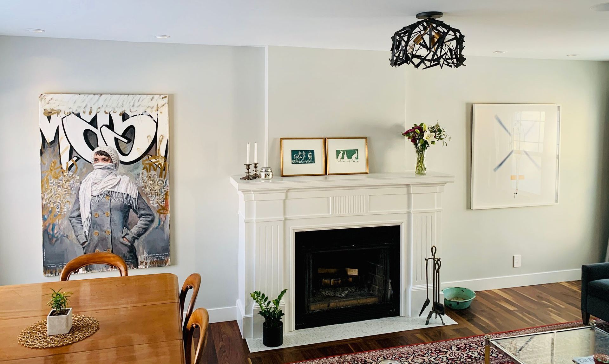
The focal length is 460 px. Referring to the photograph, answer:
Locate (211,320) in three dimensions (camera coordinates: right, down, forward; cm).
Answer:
(-80, 118, 397)

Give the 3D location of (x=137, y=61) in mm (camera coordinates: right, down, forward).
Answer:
(-1303, -944, 3633)

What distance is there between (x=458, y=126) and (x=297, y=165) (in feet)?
5.57

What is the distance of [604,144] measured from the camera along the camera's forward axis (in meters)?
4.98

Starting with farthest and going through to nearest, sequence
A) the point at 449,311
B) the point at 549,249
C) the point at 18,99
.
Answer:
the point at 549,249 → the point at 449,311 → the point at 18,99

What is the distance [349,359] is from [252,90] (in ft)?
7.35

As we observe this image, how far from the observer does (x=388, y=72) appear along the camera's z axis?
409 centimetres

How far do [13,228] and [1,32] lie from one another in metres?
1.43

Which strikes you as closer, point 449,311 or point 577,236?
point 449,311

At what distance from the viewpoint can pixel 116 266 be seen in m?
3.05

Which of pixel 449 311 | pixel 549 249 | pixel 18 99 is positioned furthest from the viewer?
pixel 549 249

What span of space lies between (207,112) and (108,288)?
5.58ft

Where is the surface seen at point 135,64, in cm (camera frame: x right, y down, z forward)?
(-132, -92, 363)

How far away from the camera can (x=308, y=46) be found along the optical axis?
150 inches

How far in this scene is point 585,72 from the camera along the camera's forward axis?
4824 mm

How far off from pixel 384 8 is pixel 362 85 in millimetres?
1409

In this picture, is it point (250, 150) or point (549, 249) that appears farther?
point (549, 249)

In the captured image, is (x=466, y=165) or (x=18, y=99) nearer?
(x=18, y=99)

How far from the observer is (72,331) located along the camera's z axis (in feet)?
6.64

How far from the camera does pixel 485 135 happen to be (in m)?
4.53

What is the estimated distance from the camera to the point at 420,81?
4336mm

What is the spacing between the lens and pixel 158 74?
3686 mm

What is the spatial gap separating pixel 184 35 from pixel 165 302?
196cm
